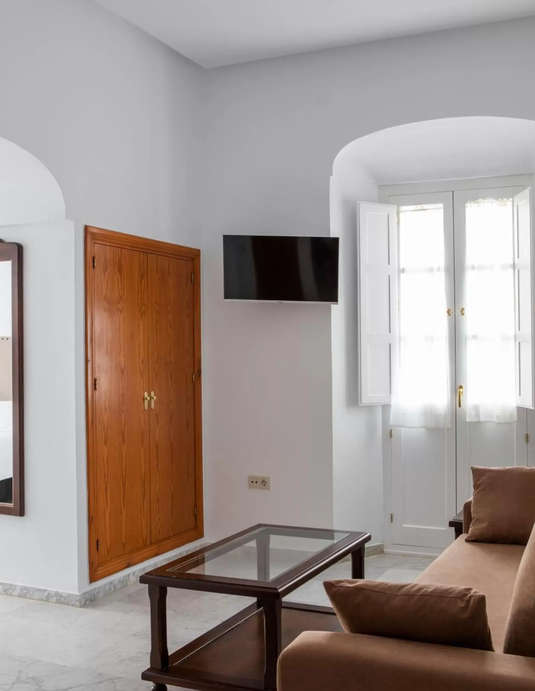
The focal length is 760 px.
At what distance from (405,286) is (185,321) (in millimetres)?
1581

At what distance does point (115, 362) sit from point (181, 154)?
5.29 feet

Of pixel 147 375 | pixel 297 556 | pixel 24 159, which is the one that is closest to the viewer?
pixel 297 556

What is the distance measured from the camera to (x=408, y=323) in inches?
211

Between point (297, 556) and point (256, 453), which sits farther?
point (256, 453)

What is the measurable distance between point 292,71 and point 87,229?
1923 mm

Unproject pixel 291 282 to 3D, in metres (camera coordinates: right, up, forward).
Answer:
(0.15, 0.41, 4.92)

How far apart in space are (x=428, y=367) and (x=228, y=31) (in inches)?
102

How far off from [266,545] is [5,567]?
1.84m

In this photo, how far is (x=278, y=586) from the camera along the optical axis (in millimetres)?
2779

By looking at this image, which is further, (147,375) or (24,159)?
(147,375)

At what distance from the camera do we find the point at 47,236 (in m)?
4.24

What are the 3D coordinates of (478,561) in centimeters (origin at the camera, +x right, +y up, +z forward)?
(90, -92, 322)

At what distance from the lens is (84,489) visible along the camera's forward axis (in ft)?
13.8

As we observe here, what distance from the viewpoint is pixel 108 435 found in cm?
442

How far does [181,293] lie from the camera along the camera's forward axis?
5193 millimetres

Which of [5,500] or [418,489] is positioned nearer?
[5,500]

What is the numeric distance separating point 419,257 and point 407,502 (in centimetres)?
175

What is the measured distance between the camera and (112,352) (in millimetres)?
4481

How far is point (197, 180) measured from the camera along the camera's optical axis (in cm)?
538

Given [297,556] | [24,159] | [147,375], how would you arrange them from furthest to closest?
[147,375]
[24,159]
[297,556]

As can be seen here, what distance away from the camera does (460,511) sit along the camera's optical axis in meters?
5.06

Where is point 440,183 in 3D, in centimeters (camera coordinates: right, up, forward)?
(123, 115, 532)
